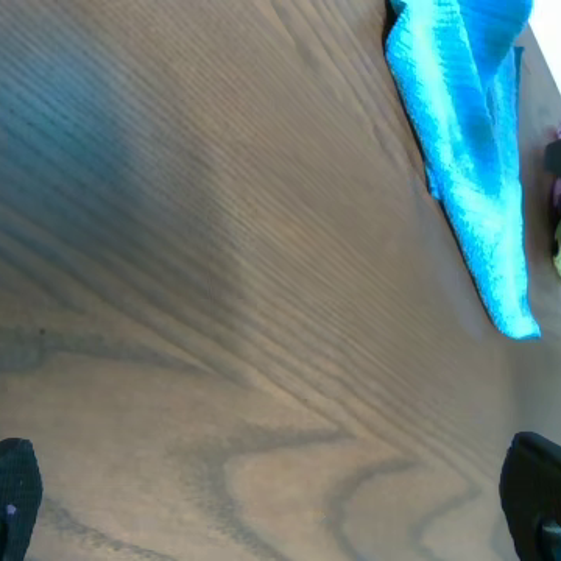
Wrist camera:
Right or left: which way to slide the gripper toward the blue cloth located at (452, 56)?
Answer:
Confirmed: right.
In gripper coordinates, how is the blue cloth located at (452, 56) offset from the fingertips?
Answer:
It's 13.2 centimetres to the right, 5.9 centimetres up and 30.9 centimetres forward in the gripper's frame.
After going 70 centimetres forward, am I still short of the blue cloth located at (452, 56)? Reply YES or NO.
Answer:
NO
